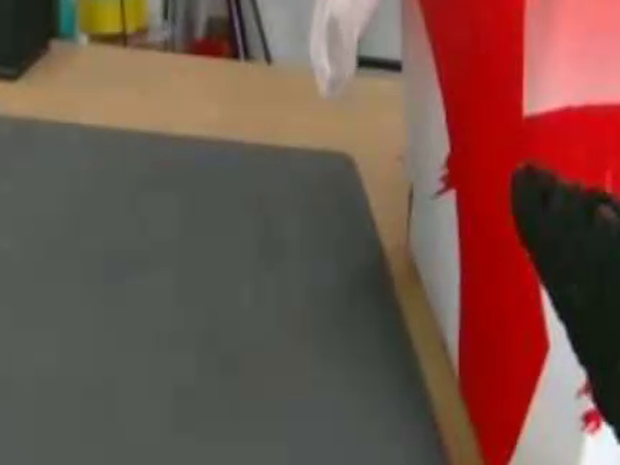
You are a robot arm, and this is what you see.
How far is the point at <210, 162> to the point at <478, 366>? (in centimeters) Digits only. 33.1
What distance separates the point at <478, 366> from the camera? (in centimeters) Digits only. 34.1
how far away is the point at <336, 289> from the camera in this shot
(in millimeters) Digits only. 488
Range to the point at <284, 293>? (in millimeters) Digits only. 475
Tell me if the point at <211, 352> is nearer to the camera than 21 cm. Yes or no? No.
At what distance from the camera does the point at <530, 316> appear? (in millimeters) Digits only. 305
